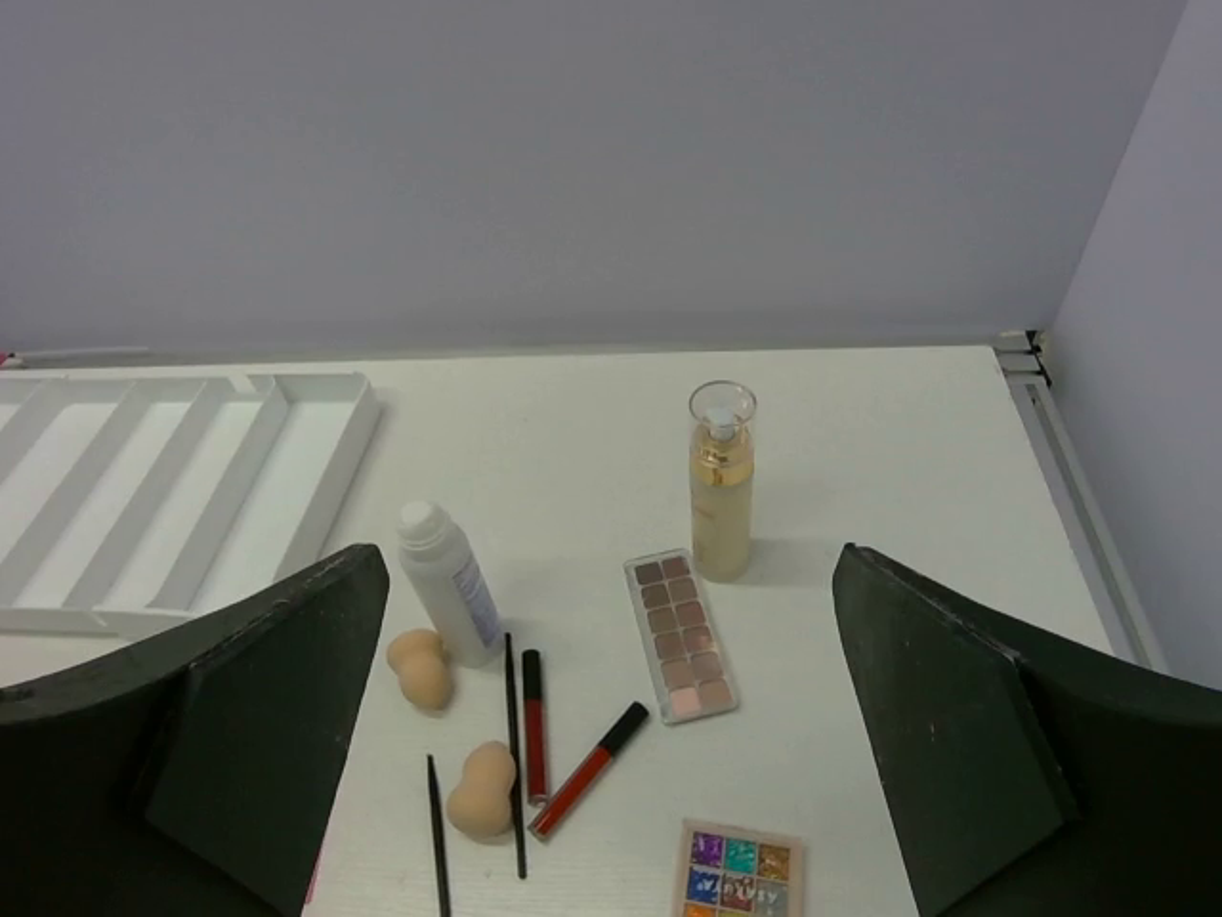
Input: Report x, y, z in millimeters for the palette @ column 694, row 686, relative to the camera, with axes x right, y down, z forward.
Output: (60, 155, 504)
